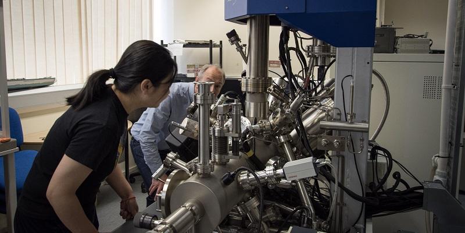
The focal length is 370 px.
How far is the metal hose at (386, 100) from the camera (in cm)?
138.9
